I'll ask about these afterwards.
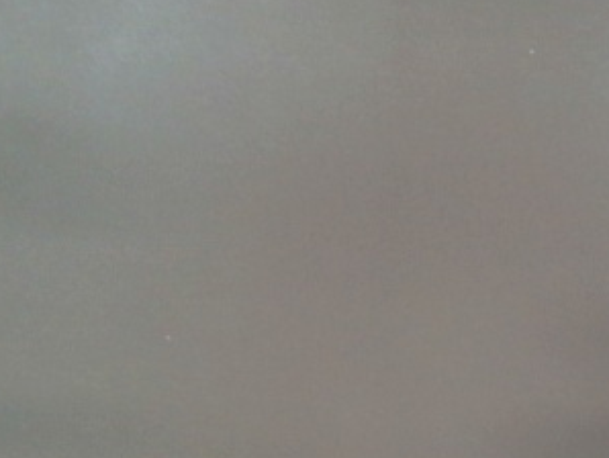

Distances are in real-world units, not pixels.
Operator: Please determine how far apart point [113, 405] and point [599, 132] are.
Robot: 419 millimetres
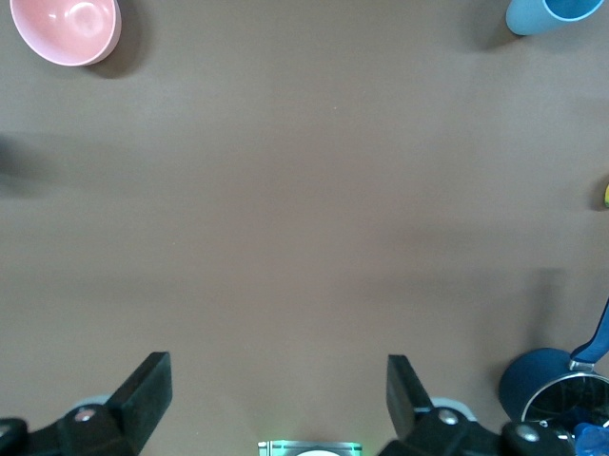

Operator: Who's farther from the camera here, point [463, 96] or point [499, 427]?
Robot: Point [499, 427]
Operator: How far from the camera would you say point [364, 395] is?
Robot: 675 millimetres
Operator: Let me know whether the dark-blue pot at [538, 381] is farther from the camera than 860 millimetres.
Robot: No
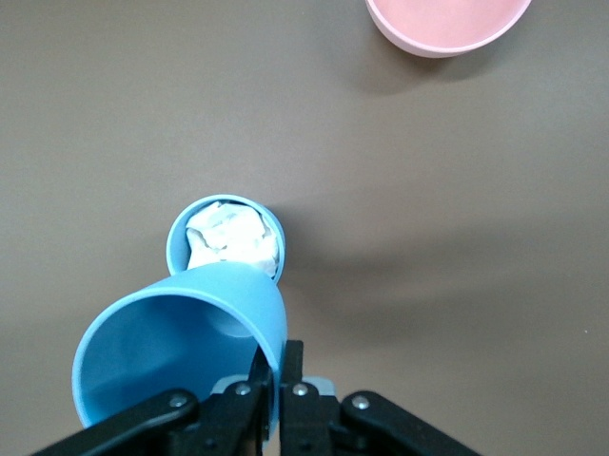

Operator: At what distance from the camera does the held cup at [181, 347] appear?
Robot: 202 millimetres
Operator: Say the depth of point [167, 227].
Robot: 351 millimetres
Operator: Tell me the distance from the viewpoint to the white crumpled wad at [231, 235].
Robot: 264 millimetres
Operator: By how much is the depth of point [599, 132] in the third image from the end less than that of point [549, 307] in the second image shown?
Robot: 87 millimetres
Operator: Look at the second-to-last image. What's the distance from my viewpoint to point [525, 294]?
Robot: 624 millimetres
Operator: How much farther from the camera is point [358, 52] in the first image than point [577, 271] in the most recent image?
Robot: 217 millimetres
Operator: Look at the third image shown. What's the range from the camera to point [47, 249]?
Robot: 356 millimetres
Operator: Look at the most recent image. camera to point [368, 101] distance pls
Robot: 337 millimetres
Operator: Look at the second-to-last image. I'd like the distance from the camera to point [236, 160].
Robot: 574 millimetres
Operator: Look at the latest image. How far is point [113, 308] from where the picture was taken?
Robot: 131 millimetres
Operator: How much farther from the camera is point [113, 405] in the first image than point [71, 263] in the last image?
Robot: 275 millimetres
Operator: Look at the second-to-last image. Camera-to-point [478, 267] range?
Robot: 613 millimetres
